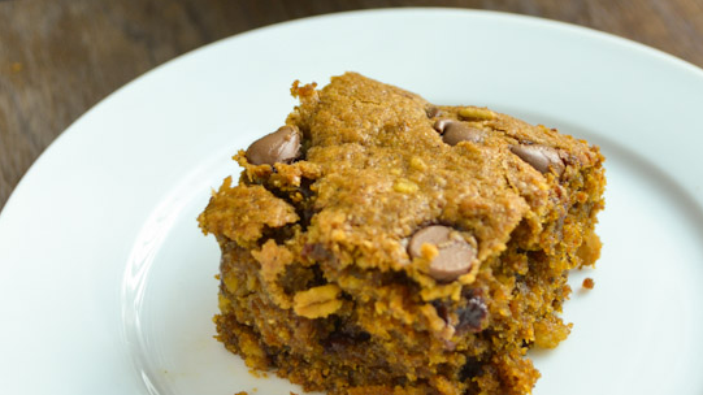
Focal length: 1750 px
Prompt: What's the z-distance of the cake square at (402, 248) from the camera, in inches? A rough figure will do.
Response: 13

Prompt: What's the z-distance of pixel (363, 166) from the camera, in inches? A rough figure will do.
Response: 13

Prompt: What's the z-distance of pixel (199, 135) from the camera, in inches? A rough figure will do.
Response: 15

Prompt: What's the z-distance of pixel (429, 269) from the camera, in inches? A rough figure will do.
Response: 12

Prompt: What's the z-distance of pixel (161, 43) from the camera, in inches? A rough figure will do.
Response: 18

